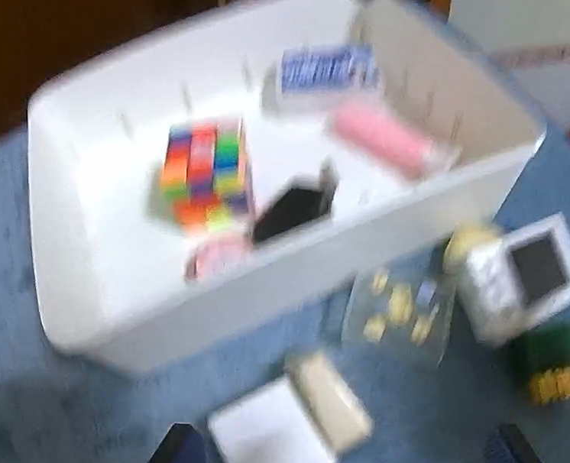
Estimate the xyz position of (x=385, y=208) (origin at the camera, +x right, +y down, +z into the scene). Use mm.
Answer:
(52, -13, 241)

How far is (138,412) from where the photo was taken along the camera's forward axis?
0.900ft

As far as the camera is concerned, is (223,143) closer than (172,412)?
No

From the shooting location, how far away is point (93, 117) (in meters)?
0.38

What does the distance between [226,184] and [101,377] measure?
0.505 ft

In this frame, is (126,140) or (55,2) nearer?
(126,140)

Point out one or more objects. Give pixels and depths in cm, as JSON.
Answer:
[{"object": "beige block", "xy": [335, 399], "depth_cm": 23.1}, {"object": "blue card box", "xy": [328, 70], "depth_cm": 38.6}, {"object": "white bin", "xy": [263, 288], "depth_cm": 25.8}, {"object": "pink cylinder", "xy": [385, 135], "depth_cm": 34.8}, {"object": "white box", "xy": [270, 448], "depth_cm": 22.6}, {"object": "white handheld console", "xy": [526, 276], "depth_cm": 25.6}]

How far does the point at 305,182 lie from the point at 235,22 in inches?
6.41

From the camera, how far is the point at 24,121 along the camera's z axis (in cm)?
132.7

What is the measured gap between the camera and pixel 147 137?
0.42 meters

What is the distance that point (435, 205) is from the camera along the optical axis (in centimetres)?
26.2

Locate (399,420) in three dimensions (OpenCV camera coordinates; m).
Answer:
(0.066, 0.109, 0.251)

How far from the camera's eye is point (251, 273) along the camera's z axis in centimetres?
23.8

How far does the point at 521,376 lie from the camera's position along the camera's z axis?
0.25m

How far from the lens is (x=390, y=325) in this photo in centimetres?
25.8

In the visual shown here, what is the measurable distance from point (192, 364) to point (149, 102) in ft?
0.78

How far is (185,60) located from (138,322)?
251 mm

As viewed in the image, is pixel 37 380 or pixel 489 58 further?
pixel 489 58
